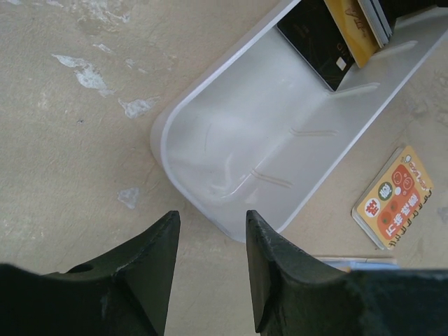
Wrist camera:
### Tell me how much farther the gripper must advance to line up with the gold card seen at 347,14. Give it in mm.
187mm

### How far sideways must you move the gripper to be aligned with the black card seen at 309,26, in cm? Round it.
right: 8cm

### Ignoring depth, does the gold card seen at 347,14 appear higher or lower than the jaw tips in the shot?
higher

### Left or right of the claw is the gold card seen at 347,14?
right

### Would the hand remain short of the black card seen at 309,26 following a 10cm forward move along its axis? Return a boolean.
true

